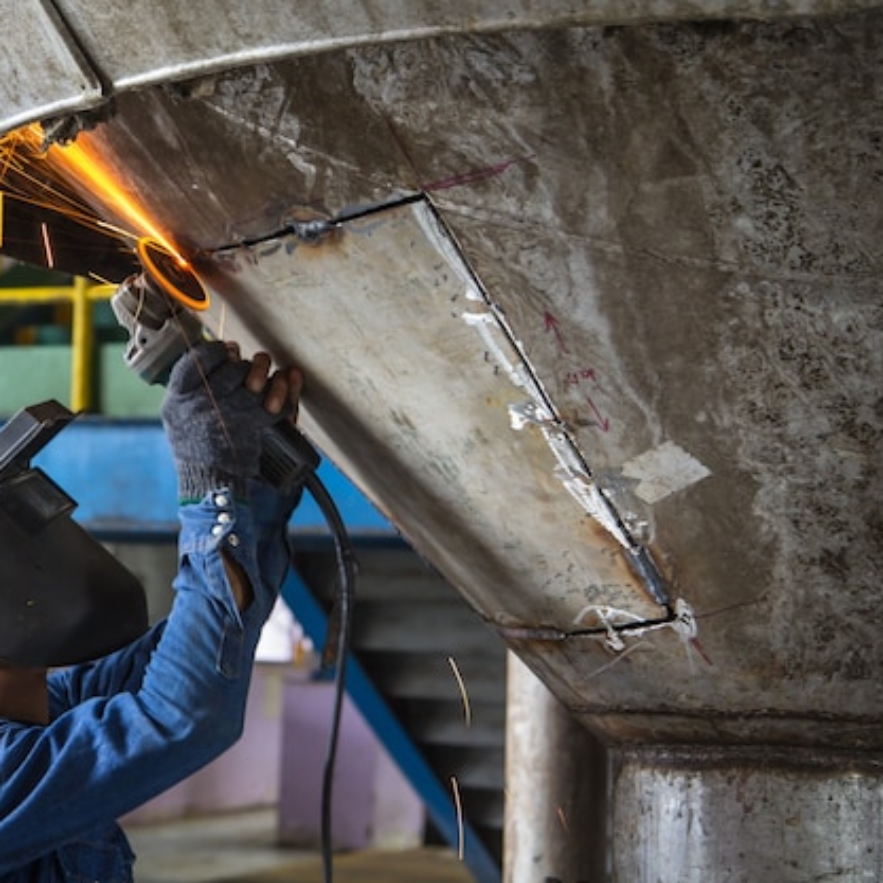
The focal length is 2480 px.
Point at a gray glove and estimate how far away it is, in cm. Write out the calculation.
Pixel: (212, 422)
Edges: (208, 341), (217, 488)
Apparent size = √((217 − 208)² + (488 − 341)²) = 147 px
True size ≈ 13.7 cm
Depth = focal length × true size / apparent size = 2480 × 13.7 / 147 = 231.1 cm
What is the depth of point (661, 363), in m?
2.176
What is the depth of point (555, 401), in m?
2.228
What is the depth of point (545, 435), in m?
2.257
